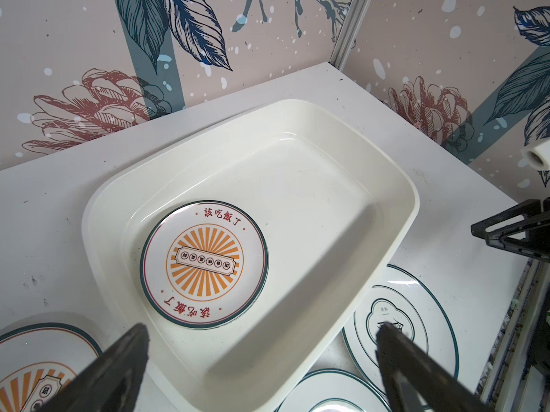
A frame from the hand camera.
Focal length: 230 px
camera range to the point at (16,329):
26.1 centimetres
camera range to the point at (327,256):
40.9 centimetres
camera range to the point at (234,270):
34.8 centimetres
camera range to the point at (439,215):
51.9 centimetres
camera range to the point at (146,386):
27.4 centimetres
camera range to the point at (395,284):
41.0 centimetres
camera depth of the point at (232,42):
52.6 centimetres
